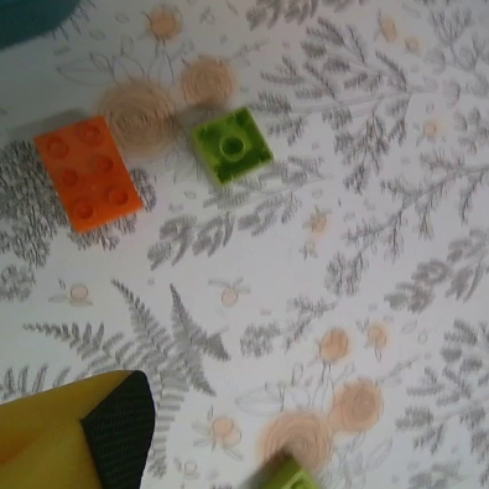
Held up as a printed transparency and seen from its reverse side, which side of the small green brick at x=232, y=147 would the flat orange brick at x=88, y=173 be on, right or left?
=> Right
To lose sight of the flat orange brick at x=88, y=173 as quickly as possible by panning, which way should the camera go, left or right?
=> Right
